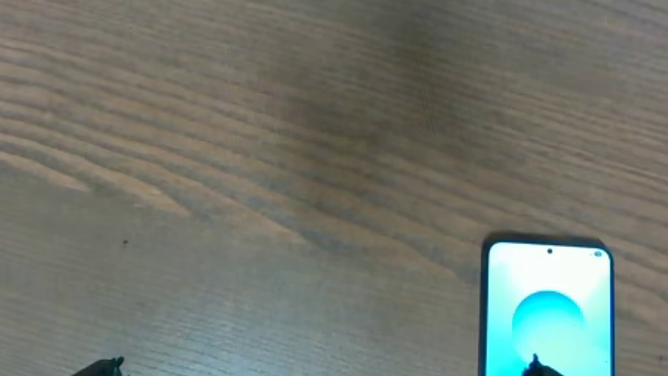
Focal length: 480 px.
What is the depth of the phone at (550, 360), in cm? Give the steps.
Physical span ≈ 7.8 cm
Endpoints: (480, 359), (613, 362)
Span in the image = √((613 - 480)² + (362 - 359)²) = 133 px
Depth = focal length × physical span / span in the image = 480 × 7.8 / 133 = 28.2 cm
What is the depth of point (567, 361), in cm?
27.4
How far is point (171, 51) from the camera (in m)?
0.303
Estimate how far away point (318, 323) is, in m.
0.281
